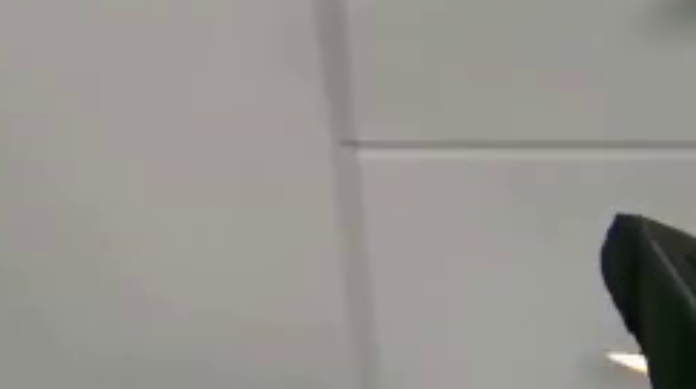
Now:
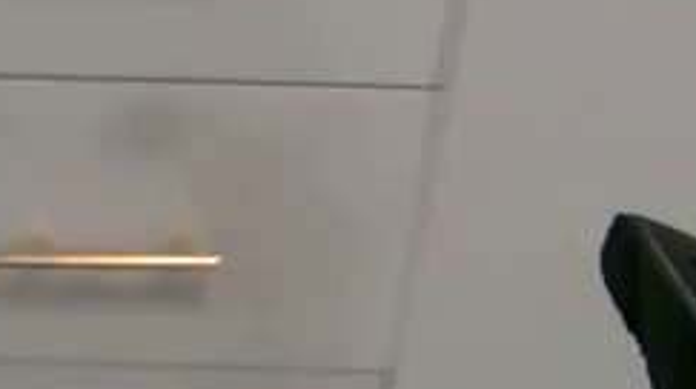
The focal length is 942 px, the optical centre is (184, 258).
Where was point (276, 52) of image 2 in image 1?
out of view
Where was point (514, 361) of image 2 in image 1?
out of view
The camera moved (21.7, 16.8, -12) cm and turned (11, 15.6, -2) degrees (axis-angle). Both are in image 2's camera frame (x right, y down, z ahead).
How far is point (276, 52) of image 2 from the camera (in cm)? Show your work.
In image 1: out of view, so can't triangulate
Depth by eye: about 55.5 cm
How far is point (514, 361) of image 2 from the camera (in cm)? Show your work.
In image 1: out of view, so can't triangulate
Depth by eye: about 69.8 cm
